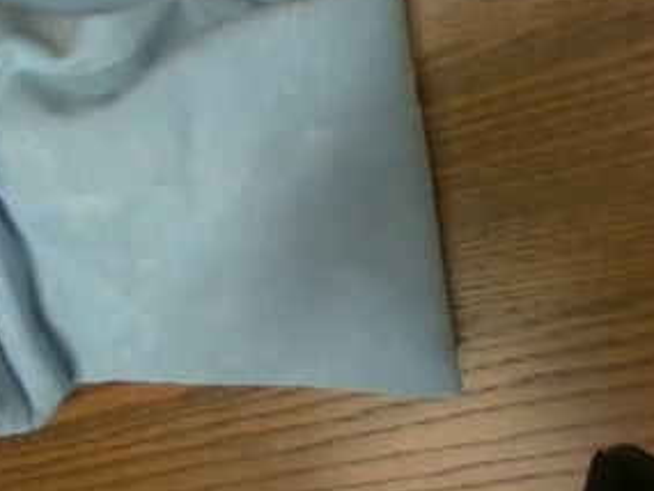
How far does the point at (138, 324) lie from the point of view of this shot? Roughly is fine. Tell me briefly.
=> In this image, the depth of the point at (138, 324) is roughly 26 cm.
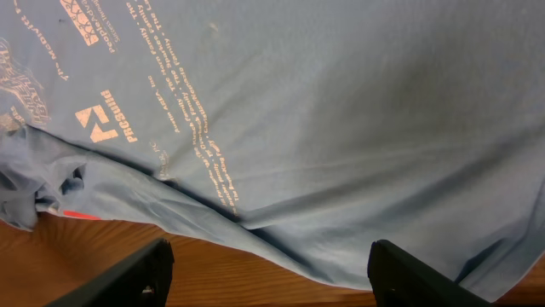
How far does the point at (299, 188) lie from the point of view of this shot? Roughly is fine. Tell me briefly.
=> In this image, the depth of the point at (299, 188) is roughly 25 cm.
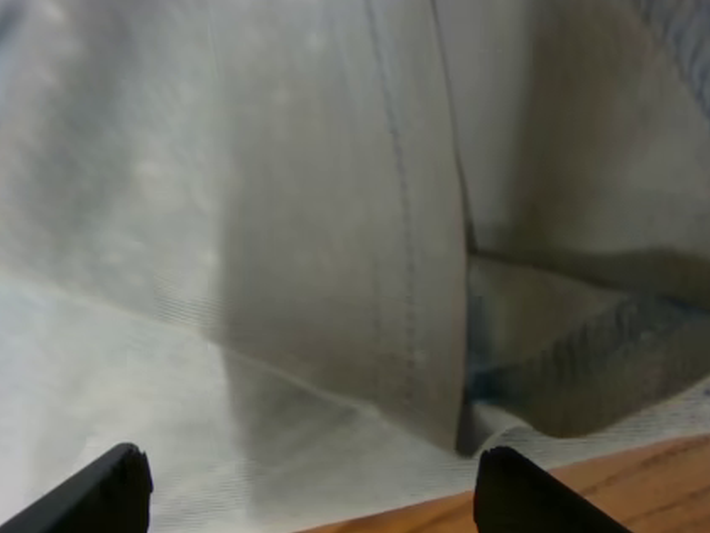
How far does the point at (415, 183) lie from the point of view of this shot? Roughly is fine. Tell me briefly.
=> In this image, the depth of the point at (415, 183) is roughly 9 cm.
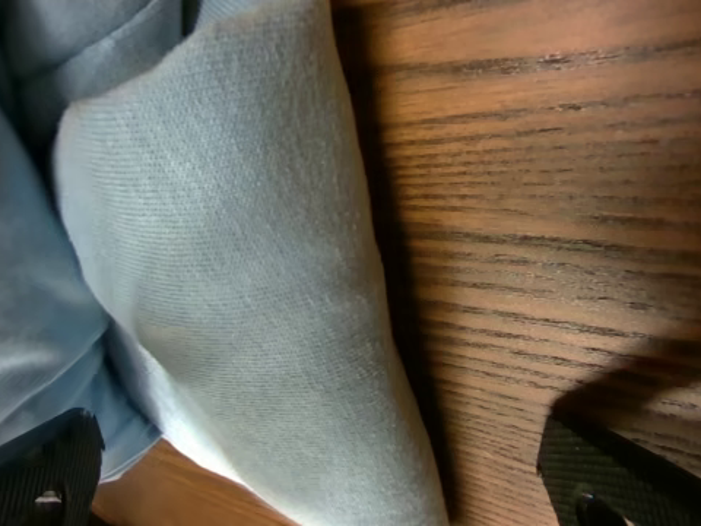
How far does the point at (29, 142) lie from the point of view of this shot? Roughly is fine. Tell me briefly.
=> In this image, the depth of the point at (29, 142) is roughly 11 cm.
